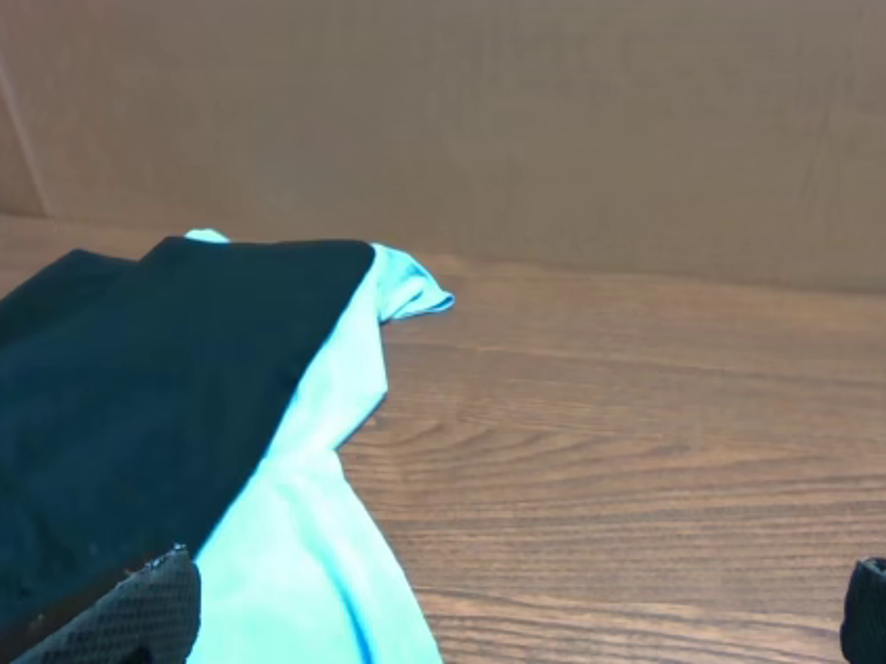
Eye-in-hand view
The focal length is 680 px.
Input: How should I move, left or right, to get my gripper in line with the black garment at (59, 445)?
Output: left
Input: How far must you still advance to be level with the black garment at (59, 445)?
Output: about 19.5 centimeters
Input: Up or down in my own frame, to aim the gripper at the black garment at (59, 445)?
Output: down
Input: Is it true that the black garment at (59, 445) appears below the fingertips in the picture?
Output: no
